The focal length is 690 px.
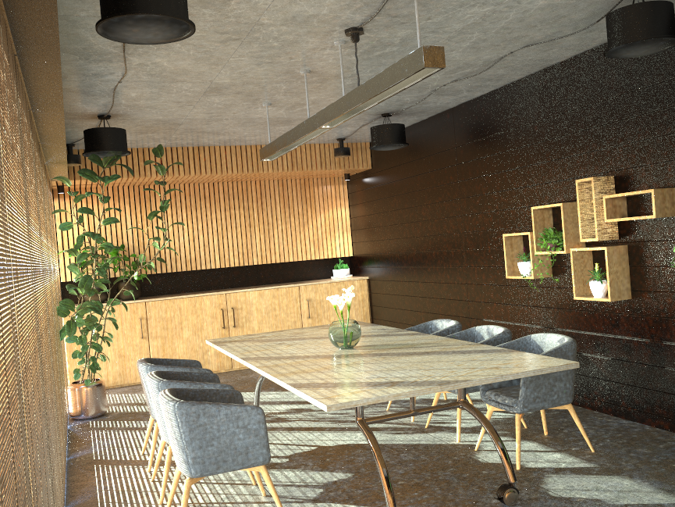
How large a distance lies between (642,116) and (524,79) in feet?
5.74

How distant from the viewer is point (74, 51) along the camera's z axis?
5.34 meters

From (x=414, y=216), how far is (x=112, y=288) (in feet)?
16.4

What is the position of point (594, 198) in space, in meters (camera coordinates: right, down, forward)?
(2.33, -0.50, 6.26)

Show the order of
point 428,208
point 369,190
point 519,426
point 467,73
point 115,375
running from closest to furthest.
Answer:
point 519,426
point 467,73
point 428,208
point 115,375
point 369,190

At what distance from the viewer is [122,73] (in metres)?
6.06

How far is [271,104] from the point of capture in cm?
780

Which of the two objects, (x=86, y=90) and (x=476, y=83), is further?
(x=476, y=83)

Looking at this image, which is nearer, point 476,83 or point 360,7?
point 360,7

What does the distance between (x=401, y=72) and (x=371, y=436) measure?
242cm

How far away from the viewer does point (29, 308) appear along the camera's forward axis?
343 centimetres

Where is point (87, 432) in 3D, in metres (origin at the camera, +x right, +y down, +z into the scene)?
(-2.79, 1.99, 7.76)

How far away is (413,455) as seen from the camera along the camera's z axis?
233 inches

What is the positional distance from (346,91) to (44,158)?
341cm

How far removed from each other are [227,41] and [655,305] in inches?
167

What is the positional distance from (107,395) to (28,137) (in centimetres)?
593

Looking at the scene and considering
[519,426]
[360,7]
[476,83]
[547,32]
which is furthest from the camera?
[476,83]

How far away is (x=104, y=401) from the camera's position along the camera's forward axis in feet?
28.0

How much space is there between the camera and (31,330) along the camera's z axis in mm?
3362

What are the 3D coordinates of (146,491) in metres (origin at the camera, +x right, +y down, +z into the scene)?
(-1.54, 1.91, 5.58)

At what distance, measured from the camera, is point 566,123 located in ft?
22.6

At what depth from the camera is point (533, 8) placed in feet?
17.0

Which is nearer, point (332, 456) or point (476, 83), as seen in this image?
point (332, 456)
